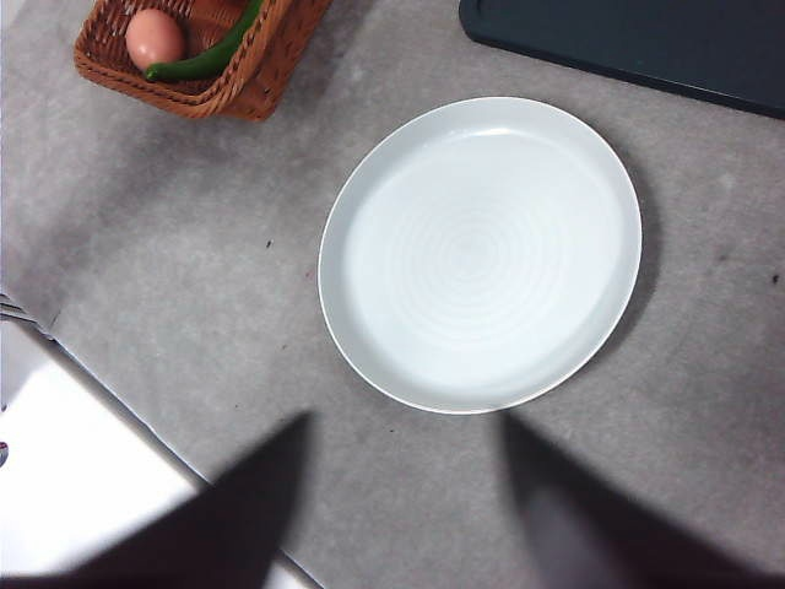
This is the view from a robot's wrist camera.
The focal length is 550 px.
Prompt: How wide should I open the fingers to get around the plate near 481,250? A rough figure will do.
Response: 18 centimetres

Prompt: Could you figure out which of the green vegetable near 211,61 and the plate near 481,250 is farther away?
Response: The green vegetable

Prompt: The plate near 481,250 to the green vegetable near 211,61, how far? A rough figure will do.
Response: 24 centimetres

